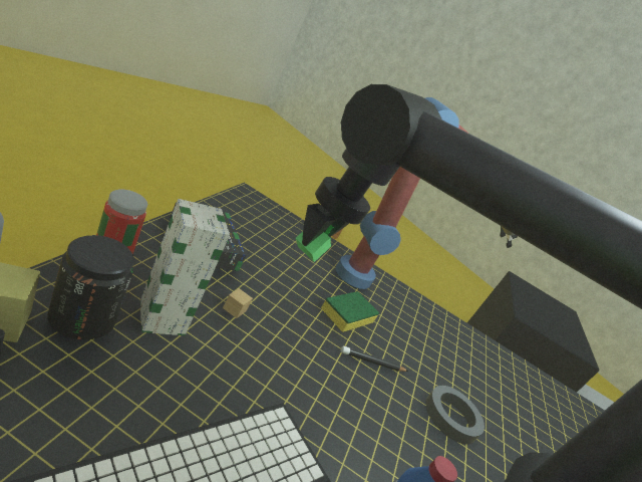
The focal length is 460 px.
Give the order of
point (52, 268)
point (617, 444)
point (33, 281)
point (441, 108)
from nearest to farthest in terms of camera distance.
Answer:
point (617, 444) < point (33, 281) < point (52, 268) < point (441, 108)

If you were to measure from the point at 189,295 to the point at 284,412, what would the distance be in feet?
0.730

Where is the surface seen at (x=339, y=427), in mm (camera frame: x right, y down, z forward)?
(29, 293, 719)

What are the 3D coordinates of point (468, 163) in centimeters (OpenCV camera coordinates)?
(17.4, -9.1, 53.6)

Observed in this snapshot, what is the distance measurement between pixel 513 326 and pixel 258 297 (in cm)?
139.5

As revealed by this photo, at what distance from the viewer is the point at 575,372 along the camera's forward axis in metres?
1.883

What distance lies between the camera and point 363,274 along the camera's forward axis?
1105 millimetres

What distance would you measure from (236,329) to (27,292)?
32.8 cm

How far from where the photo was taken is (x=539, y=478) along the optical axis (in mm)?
546

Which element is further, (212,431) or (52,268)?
(52,268)

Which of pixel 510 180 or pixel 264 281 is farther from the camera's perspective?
pixel 264 281

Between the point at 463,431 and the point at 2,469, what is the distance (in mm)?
682

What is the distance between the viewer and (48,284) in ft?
2.255

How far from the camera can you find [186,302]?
68.8 cm

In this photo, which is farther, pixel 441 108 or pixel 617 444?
pixel 441 108

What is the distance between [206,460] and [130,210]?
398mm

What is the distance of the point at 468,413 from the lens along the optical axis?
0.879 metres

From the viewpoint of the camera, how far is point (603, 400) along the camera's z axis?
2201 mm

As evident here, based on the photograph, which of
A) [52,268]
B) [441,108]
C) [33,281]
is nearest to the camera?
[33,281]

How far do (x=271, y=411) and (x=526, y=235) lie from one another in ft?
1.381

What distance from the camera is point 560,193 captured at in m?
0.493

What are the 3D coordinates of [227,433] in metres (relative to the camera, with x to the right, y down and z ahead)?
(-0.123, 0.252, 0.598)

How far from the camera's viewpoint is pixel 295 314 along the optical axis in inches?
35.74
